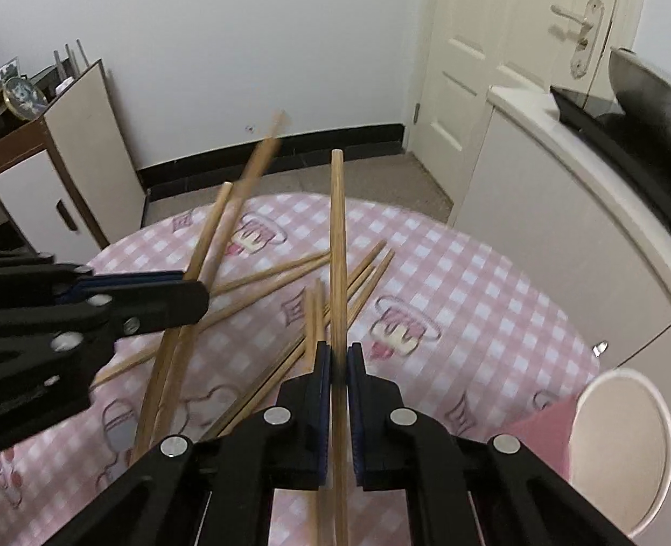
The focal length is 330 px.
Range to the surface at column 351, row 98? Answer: ~141.2 cm
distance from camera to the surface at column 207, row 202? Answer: ~136.2 cm
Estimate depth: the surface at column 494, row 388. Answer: ~20.6 cm
